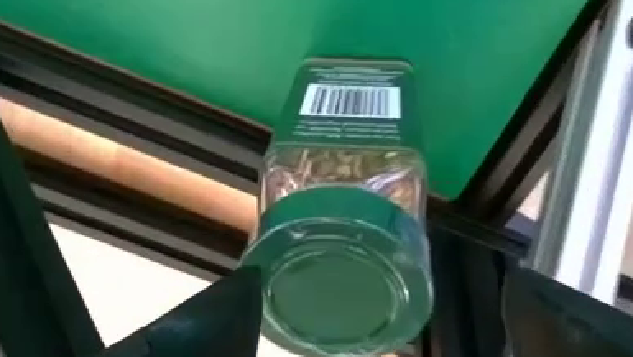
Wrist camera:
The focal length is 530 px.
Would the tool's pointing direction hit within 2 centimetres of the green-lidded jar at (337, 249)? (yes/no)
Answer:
yes
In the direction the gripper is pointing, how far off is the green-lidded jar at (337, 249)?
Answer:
about 0.006 metres
